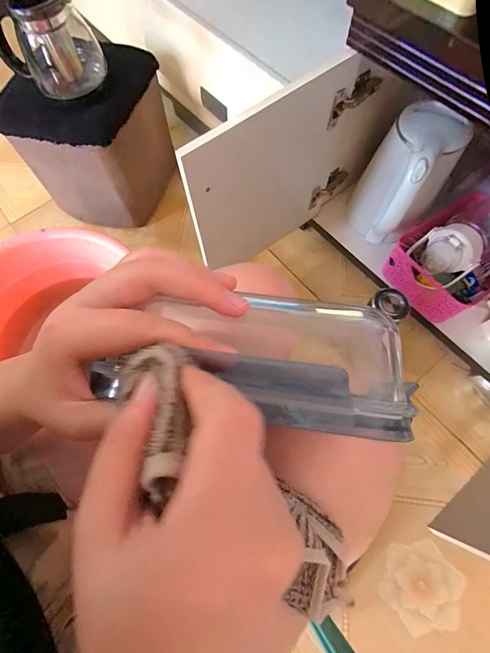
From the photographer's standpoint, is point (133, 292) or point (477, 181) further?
point (477, 181)

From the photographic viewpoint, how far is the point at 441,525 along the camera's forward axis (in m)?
0.506

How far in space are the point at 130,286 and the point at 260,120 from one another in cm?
39.2

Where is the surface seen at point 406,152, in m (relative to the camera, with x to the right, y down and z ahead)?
(0.265, -0.286, 0.542)

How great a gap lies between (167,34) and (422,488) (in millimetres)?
1119

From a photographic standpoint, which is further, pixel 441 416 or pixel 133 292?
pixel 441 416

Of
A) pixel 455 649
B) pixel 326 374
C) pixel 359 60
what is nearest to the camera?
pixel 326 374

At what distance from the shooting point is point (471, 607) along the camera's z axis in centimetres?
54.1

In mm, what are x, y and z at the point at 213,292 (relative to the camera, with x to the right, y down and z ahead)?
(-15, -16, 147)

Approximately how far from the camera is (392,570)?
22.91 inches

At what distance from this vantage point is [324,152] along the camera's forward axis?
1.917 ft

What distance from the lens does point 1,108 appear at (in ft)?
2.000

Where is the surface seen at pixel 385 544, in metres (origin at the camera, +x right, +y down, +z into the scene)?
(0.260, 0.405, 0.598)

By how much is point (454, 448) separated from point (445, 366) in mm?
165

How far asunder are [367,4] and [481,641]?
94.7 centimetres

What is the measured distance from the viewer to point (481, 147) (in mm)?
616

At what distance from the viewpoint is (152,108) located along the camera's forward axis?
66.8cm

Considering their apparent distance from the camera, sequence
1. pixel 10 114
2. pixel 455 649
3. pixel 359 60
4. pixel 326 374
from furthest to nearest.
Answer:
1. pixel 10 114
2. pixel 455 649
3. pixel 359 60
4. pixel 326 374

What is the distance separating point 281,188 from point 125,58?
448mm

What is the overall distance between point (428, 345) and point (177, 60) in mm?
887

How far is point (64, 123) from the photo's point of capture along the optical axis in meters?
0.606

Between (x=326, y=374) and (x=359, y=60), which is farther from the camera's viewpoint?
(x=359, y=60)

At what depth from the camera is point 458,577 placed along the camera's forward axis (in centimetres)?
56.1
